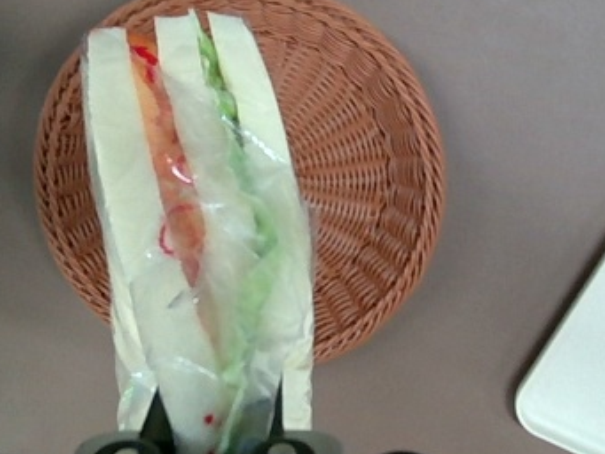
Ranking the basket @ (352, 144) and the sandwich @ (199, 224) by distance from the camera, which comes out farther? It's the basket.
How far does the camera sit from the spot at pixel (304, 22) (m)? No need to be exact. I'd estimate 0.46 m.
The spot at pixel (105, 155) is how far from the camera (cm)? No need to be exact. Roughly 16 cm.
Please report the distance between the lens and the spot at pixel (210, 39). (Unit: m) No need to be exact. Roughly 0.19 m from the viewpoint.
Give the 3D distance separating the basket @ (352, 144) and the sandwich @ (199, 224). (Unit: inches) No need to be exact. Roughly 15 in.
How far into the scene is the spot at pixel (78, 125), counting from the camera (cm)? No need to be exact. 49 cm from the camera.
